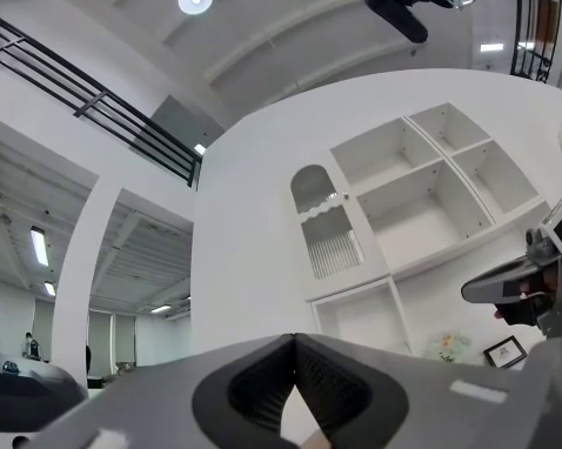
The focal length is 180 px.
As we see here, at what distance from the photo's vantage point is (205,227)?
1.679 meters

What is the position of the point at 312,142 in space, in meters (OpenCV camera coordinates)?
(0.233, -0.640, 1.324)

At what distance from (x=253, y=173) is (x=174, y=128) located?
3.070 m

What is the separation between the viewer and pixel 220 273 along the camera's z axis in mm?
1282

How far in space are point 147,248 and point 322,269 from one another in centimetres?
292.0

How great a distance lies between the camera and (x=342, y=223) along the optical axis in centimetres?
61.7

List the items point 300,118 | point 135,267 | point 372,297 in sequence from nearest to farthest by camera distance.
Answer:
1. point 372,297
2. point 300,118
3. point 135,267

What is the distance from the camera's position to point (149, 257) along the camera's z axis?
2661mm

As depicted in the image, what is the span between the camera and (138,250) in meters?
2.418

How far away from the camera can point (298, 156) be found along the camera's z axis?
133.9 centimetres

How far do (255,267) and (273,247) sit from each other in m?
0.176

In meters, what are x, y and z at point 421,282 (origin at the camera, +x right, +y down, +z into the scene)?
(0.576, 0.226, 0.573)

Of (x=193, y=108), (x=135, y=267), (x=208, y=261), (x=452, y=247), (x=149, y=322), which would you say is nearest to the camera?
(x=452, y=247)

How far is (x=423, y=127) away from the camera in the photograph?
71.0 cm

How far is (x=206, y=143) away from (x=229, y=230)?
331.5 centimetres

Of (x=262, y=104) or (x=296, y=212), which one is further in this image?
(x=262, y=104)

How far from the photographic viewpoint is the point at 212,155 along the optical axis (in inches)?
95.75

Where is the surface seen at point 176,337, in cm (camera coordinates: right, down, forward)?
(-330.8, 339.3, 441.8)

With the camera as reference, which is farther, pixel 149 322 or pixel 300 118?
pixel 149 322

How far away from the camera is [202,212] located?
6.008 ft

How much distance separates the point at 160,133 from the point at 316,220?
2.712m

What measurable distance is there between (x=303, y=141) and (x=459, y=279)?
136.3 cm
